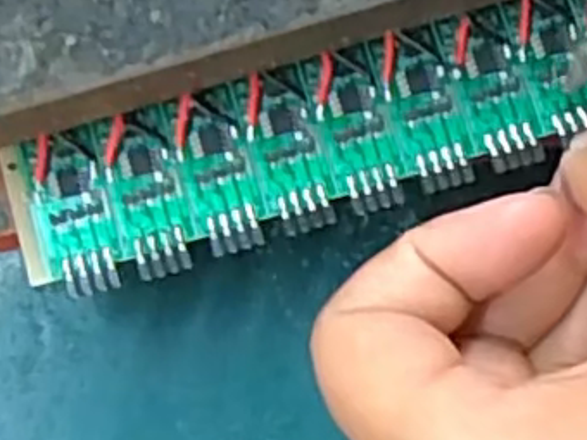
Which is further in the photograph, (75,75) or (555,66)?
(555,66)

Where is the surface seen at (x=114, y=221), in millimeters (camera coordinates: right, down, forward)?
(-33, 0, 188)

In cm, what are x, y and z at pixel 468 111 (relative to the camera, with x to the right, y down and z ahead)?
(3.3, -2.1, 19.2)

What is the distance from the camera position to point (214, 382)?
8.18 inches

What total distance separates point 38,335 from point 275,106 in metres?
0.069

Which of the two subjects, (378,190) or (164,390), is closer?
(378,190)

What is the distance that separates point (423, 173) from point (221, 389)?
0.199ft

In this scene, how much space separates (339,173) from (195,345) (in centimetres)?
4.9

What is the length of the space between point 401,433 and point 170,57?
72 millimetres

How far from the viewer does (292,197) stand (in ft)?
0.619

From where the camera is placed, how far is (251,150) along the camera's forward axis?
190 millimetres

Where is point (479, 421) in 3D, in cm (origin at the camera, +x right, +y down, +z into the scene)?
(2.6, 2.8, 14.2)

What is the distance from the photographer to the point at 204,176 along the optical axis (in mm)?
189

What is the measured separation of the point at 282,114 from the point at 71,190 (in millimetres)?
41

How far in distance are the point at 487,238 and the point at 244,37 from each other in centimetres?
5.3

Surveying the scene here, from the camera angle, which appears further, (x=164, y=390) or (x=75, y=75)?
(x=164, y=390)

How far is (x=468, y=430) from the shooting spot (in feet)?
0.465

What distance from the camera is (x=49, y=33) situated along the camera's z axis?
0.558 ft

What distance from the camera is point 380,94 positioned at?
192 millimetres

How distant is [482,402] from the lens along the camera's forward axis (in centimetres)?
14.5

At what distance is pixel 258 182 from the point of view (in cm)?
18.9
